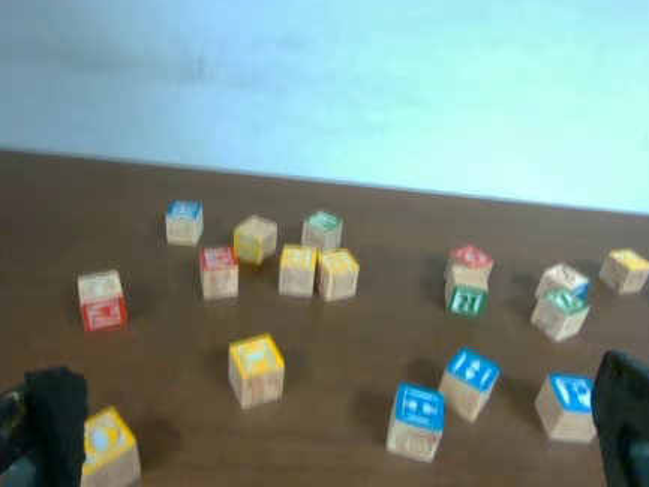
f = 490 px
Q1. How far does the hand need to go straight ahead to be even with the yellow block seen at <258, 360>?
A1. 18.1 cm

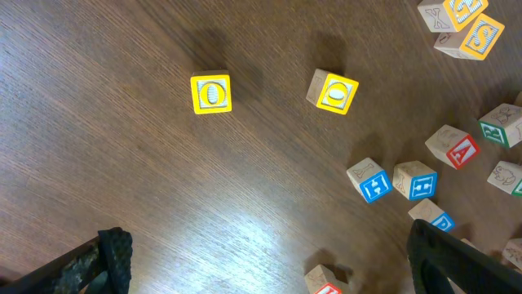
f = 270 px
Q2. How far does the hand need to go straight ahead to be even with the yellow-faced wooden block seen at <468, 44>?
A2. 17.1 cm

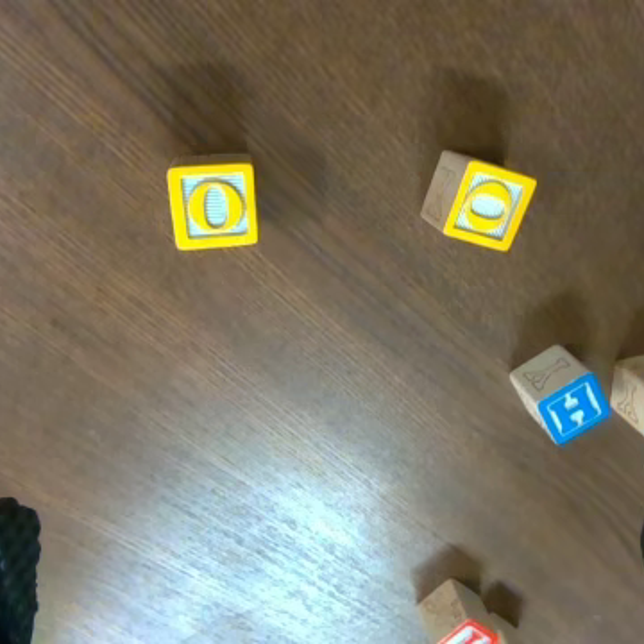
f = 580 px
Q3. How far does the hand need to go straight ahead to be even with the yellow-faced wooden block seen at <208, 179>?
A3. 13.7 cm

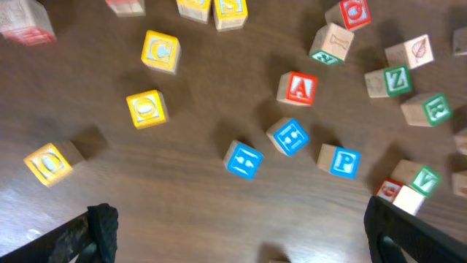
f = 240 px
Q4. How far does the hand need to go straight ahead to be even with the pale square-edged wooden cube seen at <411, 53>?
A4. 20.3 cm

